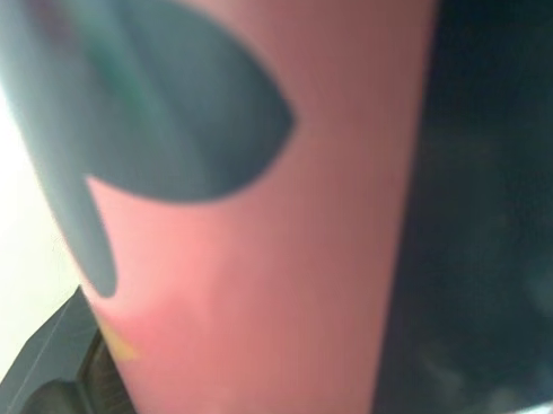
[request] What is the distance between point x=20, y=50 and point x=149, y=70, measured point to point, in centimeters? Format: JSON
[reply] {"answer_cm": 1.9}
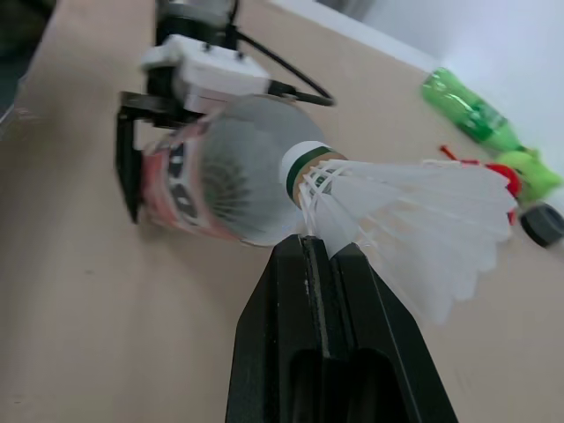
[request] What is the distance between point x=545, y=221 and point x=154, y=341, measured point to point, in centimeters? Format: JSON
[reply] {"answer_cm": 55.3}
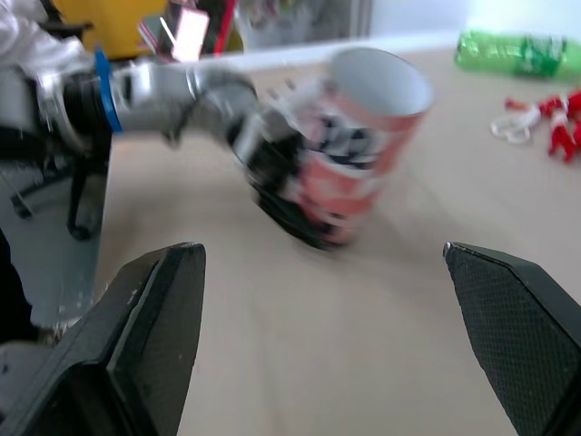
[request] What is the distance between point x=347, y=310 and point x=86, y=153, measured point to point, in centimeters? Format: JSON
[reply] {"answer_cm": 27.2}
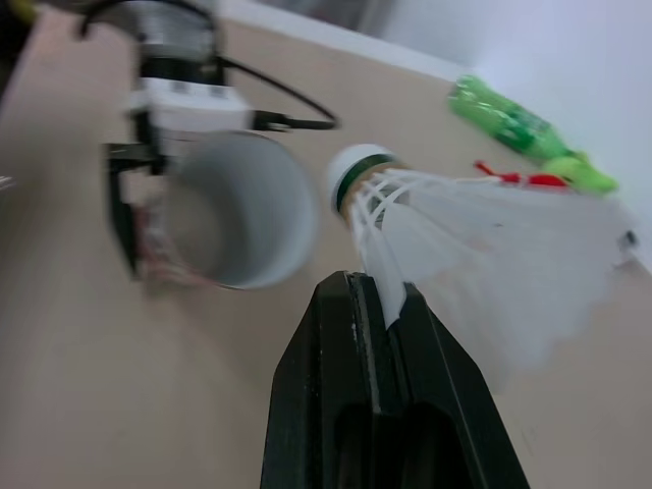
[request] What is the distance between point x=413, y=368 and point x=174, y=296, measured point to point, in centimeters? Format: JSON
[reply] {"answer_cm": 23.6}
